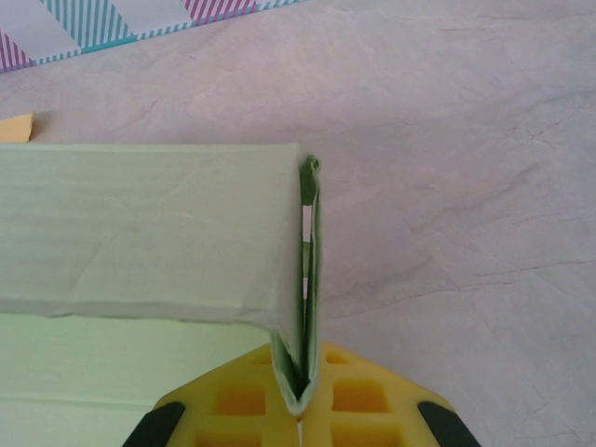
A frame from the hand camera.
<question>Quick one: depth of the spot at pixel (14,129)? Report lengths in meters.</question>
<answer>0.425 m</answer>
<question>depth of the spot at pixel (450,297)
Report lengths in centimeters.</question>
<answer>21.7 cm</answer>
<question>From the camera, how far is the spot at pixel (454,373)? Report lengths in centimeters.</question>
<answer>19.8 cm</answer>
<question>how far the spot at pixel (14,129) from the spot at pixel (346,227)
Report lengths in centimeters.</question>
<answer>41.7 cm</answer>
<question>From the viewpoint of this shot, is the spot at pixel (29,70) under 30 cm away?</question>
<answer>No</answer>
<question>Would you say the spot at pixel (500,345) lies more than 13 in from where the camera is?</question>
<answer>No</answer>
